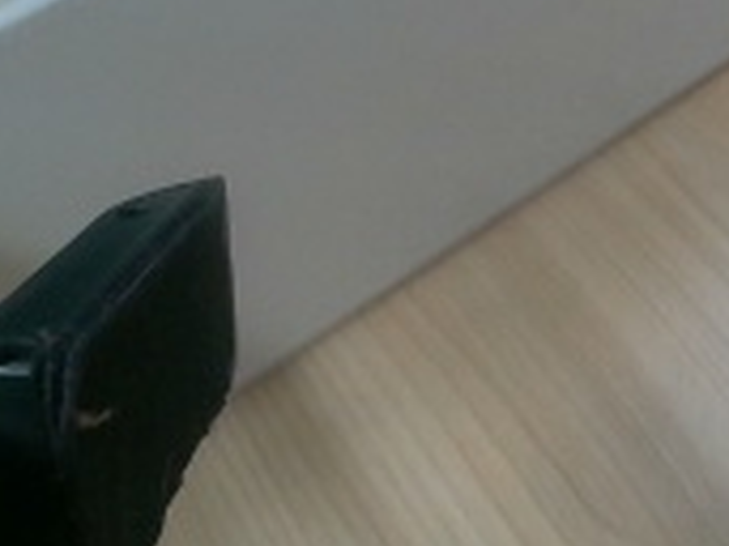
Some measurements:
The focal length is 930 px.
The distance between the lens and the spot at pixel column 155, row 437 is 85 mm.
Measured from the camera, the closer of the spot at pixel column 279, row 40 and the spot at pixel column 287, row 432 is the spot at pixel column 279, row 40.
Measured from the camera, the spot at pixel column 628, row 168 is 296 mm away.
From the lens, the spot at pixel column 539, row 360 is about 269 mm away.
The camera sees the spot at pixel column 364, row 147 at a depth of 251 mm.
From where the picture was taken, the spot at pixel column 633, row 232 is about 282 mm away.
